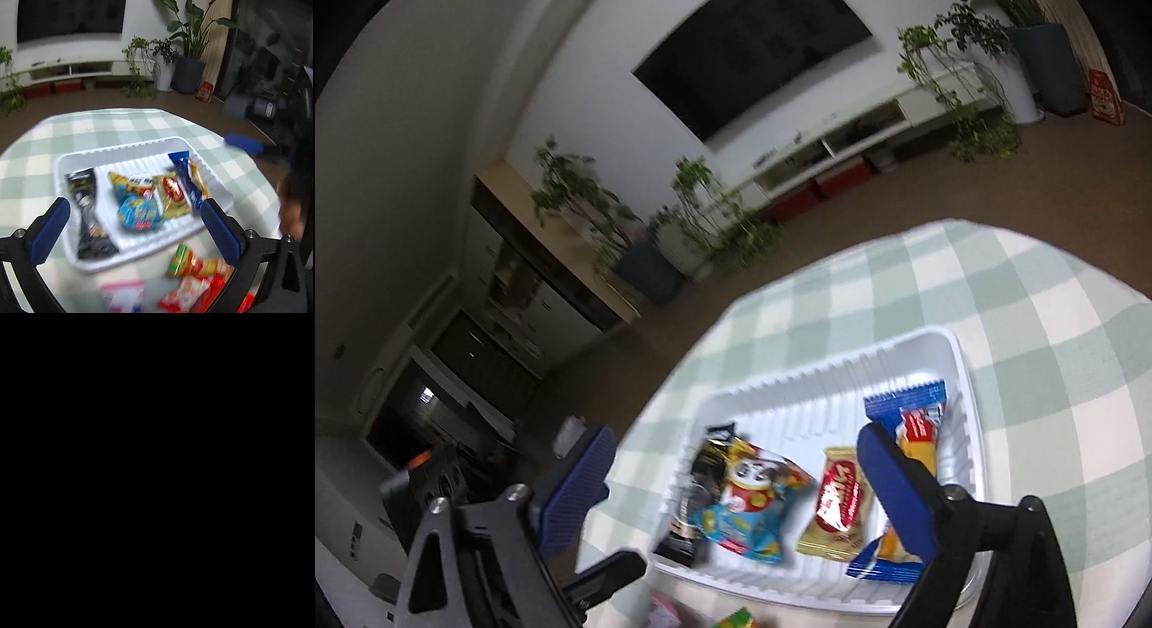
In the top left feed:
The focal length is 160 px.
The estimated depth of the blue-and-yellow packet at (140, 211) from the camera is 0.187 m.
Between the green-and-white checked cloth at (19, 154) and the white tray at (129, 147), the distance is 0.248 m.
The distance from the camera to the dark blue packet at (184, 181) is 0.285 m.
